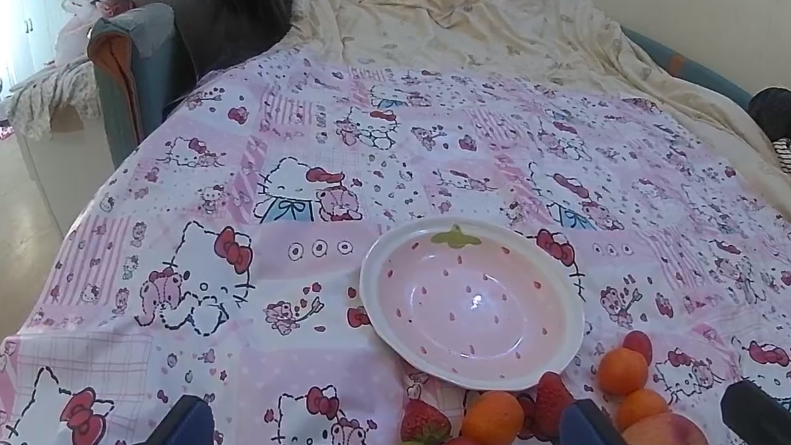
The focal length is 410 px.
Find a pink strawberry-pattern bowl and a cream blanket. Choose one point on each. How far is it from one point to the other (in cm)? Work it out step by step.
Pink strawberry-pattern bowl: at (466, 299), depth ≈ 36.9 cm
Cream blanket: at (543, 34), depth ≈ 119.9 cm
Gap in the image plane ≈ 103.3 cm
Depth gap = 119.9 - 36.9 = 83.0 cm
Straight-line distance = sqrt(gap in the image plane^2 + depth gap^2) = sqrt(103.3^2 + 83.0^2) = 132.5 cm
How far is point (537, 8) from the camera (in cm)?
121.4
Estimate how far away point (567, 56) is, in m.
1.122
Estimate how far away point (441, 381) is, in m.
0.295
